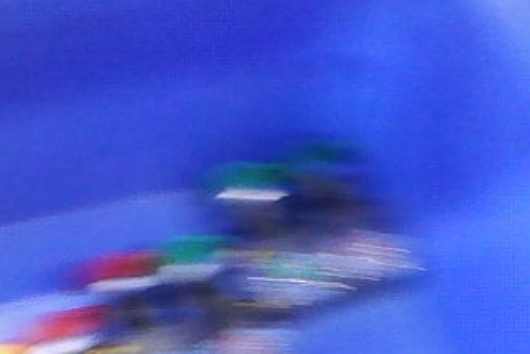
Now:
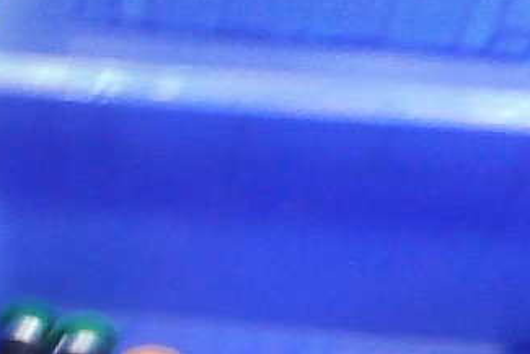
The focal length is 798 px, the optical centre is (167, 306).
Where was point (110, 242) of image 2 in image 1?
out of view
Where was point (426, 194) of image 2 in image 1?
[20, 62]
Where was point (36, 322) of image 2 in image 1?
out of view
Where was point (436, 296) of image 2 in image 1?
[93, 162]
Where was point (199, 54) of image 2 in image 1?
out of view
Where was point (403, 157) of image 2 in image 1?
out of view
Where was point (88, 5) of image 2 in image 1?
out of view
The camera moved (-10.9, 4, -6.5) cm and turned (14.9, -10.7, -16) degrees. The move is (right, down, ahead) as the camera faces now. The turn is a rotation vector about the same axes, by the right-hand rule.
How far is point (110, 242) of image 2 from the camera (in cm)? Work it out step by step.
In image 1: out of view, so can't triangulate
Estimated depth ≈ 43.4 cm
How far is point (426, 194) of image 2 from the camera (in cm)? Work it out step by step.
In image 1: (20, 62)
Lens distortion: small
With the camera's turn undone = (20, 62) rotated by (-14.9, 10.7, 16) degrees = (213, 267)
Disparity in x = 213 - 426 = -213 px
Pixels from centre = 213 - 167 = 46 px
Depth = (focal length · move right - pixels from centre · move ahead) / disparity = (798 · (-10.9) - 46 · (-6.5)) / (-213) = (-8698.2 - (-299)) / (-213) = -8399.2 / (-213) = 39.4 cm
